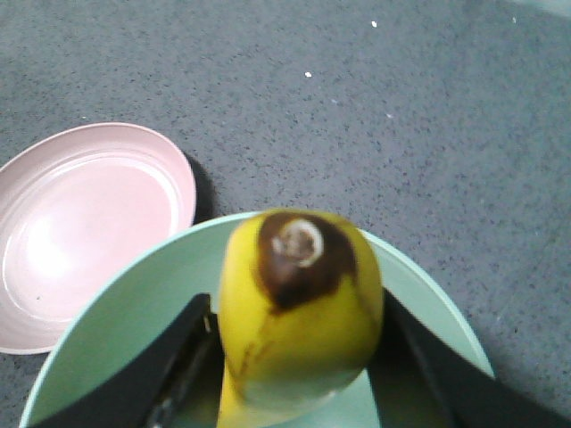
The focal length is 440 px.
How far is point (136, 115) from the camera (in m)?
0.43
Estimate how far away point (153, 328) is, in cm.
24.6
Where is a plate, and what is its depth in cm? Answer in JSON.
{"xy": [94, 195], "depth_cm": 37.7}
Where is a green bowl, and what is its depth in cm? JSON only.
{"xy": [145, 296], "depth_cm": 23.5}
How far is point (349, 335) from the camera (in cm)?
8.7
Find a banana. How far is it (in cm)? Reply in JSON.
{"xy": [300, 314], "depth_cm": 8.4}
